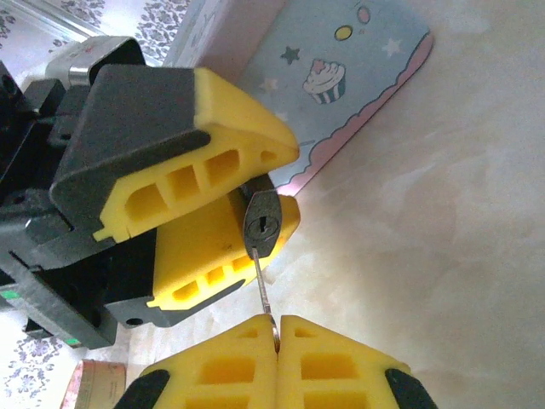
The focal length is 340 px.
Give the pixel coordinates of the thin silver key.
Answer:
(261, 285)

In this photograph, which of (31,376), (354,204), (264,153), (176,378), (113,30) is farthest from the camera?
(113,30)

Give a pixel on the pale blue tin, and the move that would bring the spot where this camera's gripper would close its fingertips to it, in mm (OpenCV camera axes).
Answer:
[341,77], offset (26, -86, 36)

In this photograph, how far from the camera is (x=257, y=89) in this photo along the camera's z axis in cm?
12.7

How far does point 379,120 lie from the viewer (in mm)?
142

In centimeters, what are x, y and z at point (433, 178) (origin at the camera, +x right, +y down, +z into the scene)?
(5.4, -1.0, 11.1)

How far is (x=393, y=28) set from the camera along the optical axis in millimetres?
120

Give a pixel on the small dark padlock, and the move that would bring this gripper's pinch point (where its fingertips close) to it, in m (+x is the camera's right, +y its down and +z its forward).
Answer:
(261, 224), offset (-0.004, -0.030, 0.017)

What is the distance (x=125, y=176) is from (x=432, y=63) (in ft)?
0.39

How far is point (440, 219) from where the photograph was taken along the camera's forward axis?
0.10 meters

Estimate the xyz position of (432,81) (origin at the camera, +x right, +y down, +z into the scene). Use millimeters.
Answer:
(60, -47, 124)

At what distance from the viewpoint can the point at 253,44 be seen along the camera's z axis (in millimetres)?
115

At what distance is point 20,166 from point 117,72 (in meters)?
0.04

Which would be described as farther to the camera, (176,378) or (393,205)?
(393,205)

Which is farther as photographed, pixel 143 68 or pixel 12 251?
pixel 143 68

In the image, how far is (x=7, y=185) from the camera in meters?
0.08

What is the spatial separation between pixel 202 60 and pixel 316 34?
0.04 m

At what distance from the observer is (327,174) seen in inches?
6.32

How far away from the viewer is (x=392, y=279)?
11.1 cm

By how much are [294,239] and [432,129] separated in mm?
80
